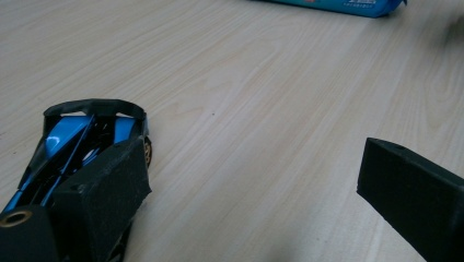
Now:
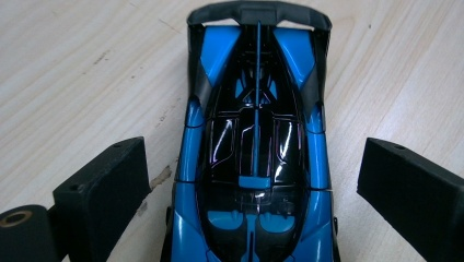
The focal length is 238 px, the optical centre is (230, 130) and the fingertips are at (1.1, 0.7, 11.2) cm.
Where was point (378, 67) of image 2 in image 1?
[211, 144]
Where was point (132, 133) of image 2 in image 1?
out of view
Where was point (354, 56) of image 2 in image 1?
[194, 136]
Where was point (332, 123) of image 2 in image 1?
[161, 188]
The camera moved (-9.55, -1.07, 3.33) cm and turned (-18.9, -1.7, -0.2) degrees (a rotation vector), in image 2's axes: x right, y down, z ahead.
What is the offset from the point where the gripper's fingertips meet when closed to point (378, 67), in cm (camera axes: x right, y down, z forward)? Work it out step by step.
Same point in image 1: (211, 144)
Lens distortion: small
With the camera's turn undone = (211, 144) rotated by (18.9, 1.7, 0.2) degrees = (218, 64)
Parallax in x = 218 − 378 = -160 px
Pixels from centre = 218 − 230 = -12 px
Depth = (focal length × move right − pixels from centre × move ahead) / parallax = (238 × (-9.55) − (-12) × 3.33) / (-160) = (-2272.9 − (-39.96)) / (-160) = -2232.94 / (-160) = 14.0 cm
Right of the camera = (x − centre x) × depth / focal length = (378 − 230) × 14.0 / 238 = 8.7 cm
Down from the camera = (y − centre y) × depth / focal length = (67 − 130) × 14.0 / 238 = -3.7 cm
From the fingertips = (right, down, depth) − fingertips = (8.7, -3.7, 14.0) − (1.1, 0.7, 11.2) = (7.6, -4.4, 2.8) cm
Between the fingers? no
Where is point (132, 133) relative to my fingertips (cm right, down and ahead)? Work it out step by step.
Same point in image 1: out of view, so can't triangulate
Estimated depth ≈ 12.9 cm
Right of the camera = (x − centre x) × depth / focal length = (132 − 230) × 12.9 / 238 = -5.3 cm
Down from the camera = (y − centre y) × depth / focal length = (133 − 130) × 12.9 / 238 = 0.2 cm
From the fingertips = (right, down, depth) − fingertips = (-5.3, 0.2, 12.9) − (1.1, 0.7, 11.2) = (-6.4, -0.5, 1.7) cm
Between the fingers? no
